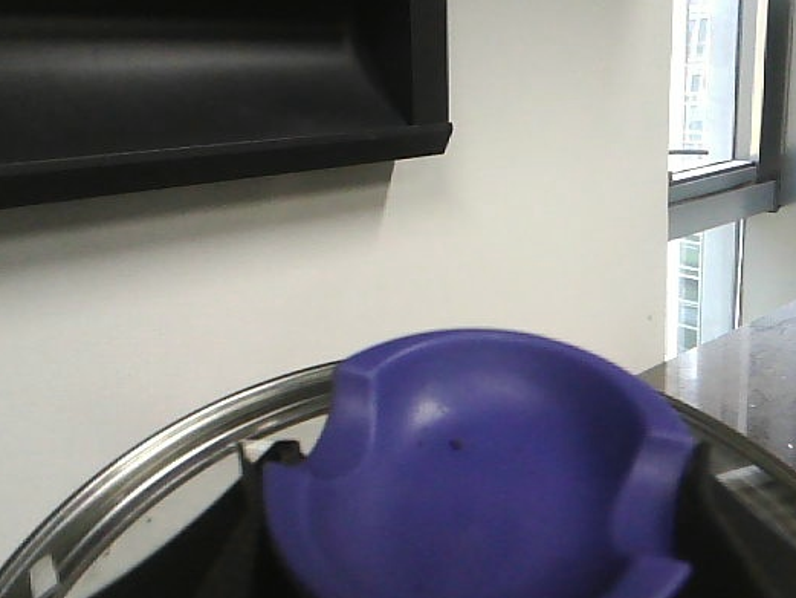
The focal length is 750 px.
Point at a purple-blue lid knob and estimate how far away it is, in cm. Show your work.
Position in the image: (477, 510)
Opposite edges: (264, 490), (675, 505)
Size in pixels = √((675 − 264)² + (505 − 490)²) = 411 px
Real size ≈ 5.2 cm
Depth = focal length × real size ÷ size in pixels = 750 × 5.2 ÷ 411 = 9.5 cm
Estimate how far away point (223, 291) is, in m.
0.535
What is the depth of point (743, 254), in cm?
172.6
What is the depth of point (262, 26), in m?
0.484
